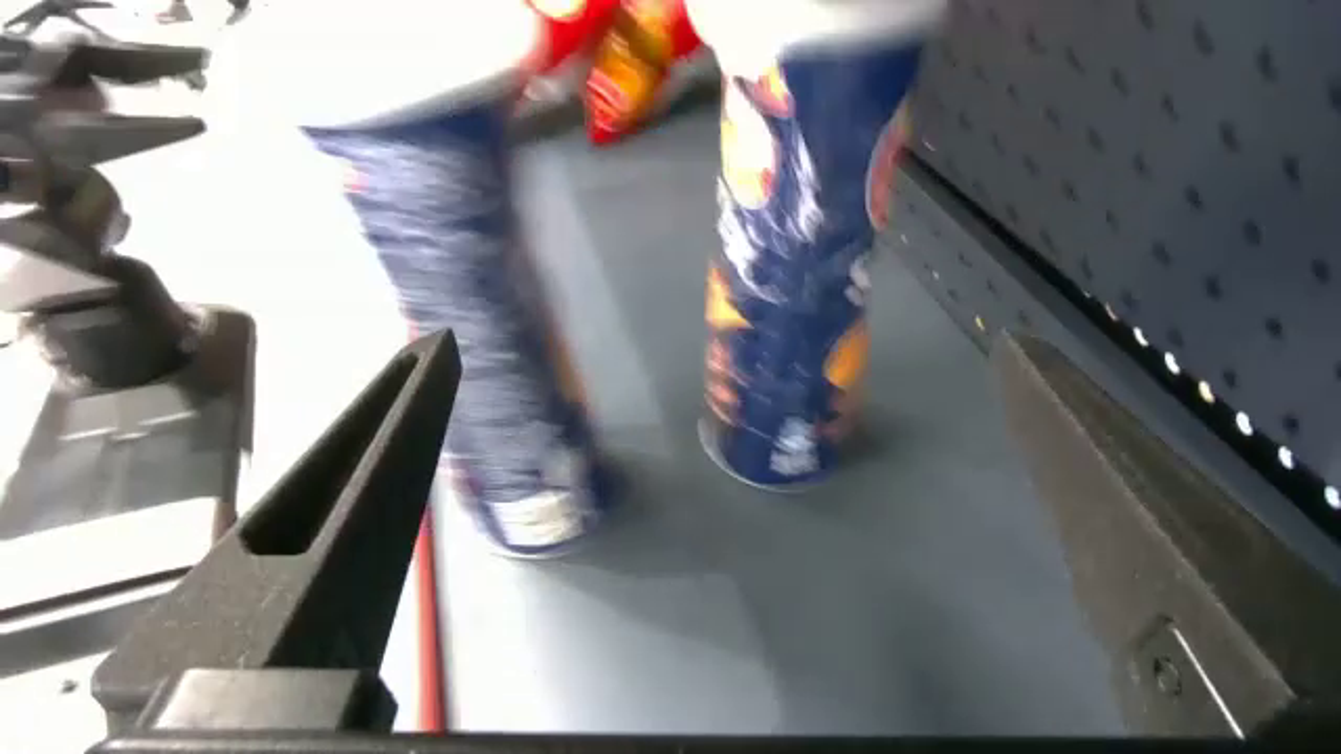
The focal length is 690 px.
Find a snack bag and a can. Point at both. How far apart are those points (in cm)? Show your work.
Snack bag: pixel (650, 40), depth ≈ 53.9 cm
Can: pixel (818, 59), depth ≈ 17.5 cm
Difference in the image plane ≈ 19.3 cm
Depth difference = 53.9 − 17.5 = 36.4 cm
Total distance = √(difference in the image plane² + depth difference²) = √(19.3² + 36.4²) = 41.2 cm
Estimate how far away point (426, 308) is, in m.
0.190
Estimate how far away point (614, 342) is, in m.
0.402
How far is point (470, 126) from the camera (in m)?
0.158
